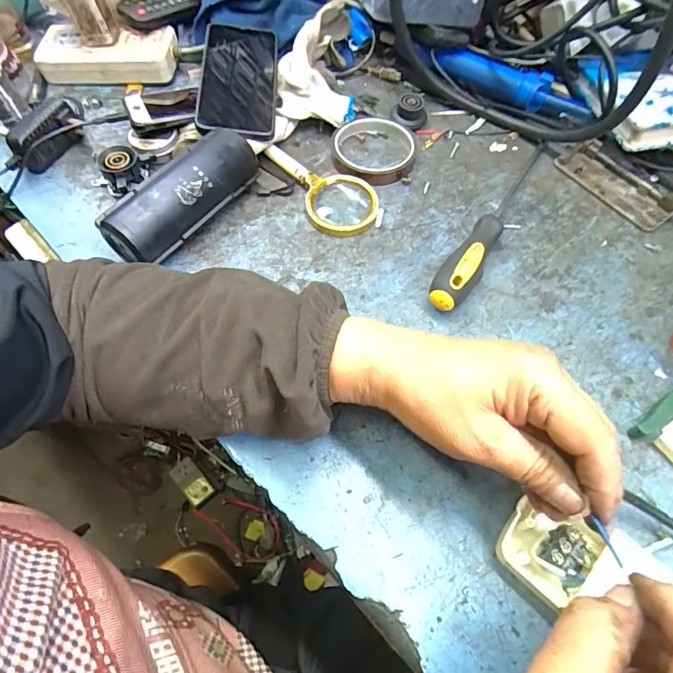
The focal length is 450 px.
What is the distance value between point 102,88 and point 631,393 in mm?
642

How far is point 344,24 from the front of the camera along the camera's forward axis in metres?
0.534

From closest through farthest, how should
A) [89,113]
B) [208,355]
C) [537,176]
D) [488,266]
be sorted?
[208,355] < [488,266] < [537,176] < [89,113]

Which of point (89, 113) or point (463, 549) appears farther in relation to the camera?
point (89, 113)

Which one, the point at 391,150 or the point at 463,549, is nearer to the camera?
the point at 463,549

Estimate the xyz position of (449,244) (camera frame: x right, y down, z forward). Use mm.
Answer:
(107, -87, 430)

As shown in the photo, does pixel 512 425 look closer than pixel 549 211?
Yes

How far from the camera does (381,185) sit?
0.467 m

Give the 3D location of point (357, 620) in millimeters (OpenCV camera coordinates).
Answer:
(19, 253, 403)

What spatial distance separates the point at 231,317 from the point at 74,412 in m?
0.134

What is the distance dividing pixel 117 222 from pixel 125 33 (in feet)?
0.996

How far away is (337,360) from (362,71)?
1.457 feet

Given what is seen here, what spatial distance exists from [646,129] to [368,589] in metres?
0.460

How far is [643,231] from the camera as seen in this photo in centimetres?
43.8

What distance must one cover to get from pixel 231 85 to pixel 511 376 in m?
1.342

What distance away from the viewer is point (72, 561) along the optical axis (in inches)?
9.75

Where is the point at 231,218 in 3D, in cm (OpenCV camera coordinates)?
(-10.3, -11.5, 44.2)

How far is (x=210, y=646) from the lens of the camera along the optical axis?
324mm

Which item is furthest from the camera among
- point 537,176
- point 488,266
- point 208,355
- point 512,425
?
point 537,176

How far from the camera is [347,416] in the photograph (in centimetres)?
34.4

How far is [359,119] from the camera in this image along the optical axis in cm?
49.9

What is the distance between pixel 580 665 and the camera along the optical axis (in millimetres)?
182

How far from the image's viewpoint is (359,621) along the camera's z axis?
1.313ft
